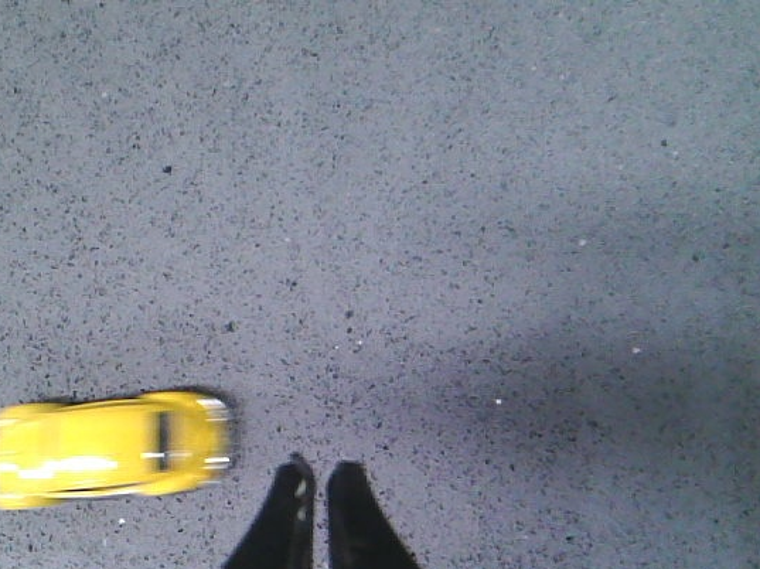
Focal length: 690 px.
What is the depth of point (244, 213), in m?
0.360
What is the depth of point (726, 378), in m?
0.328
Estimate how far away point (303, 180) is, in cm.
36.2
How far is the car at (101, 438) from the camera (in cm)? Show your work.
Real span: about 4.3 cm
Edges: (98, 401), (107, 495)
Span in the image = sqrt((107 - 98)^2 + (495 - 401)^2) = 94 px
Depth = focal length * real span / span in the image = 690 * 4.3 / 94 = 31.6 cm
